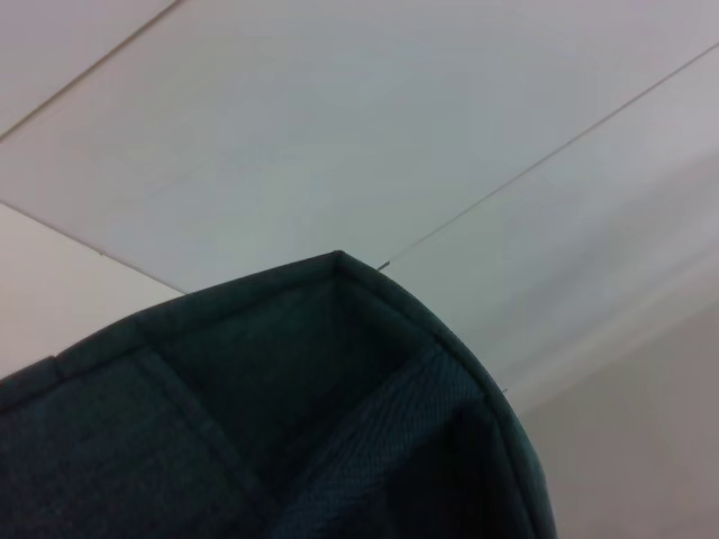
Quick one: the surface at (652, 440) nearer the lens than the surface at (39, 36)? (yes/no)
no
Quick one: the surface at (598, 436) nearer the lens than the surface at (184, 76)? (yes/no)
no
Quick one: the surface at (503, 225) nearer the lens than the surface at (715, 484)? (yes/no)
yes
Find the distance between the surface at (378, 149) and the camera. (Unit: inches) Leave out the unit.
20.7
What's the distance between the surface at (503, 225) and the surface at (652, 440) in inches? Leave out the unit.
43.9
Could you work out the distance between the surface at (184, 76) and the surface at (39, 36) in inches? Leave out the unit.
3.1
